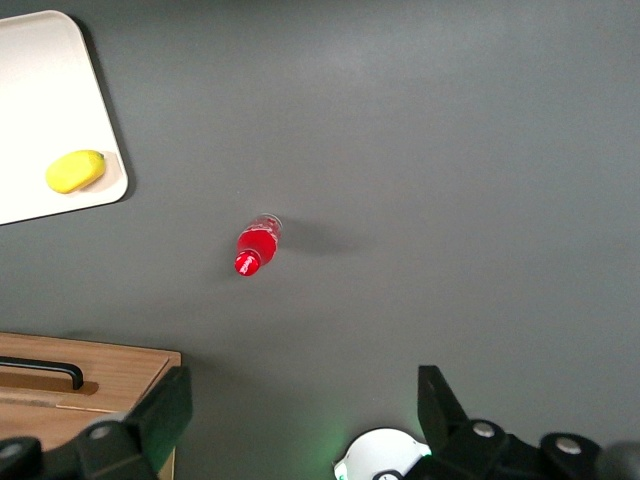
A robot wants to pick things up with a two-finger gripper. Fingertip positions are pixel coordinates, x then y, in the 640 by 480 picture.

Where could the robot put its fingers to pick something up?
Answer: [[229, 267], [271, 268]]

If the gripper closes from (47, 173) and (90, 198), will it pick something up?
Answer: Yes

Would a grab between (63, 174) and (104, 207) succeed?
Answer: No

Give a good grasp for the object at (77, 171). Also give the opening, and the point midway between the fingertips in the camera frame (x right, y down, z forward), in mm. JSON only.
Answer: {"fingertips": [[66, 151], [96, 189]], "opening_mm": 66, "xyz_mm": [-355, -102, 558]}

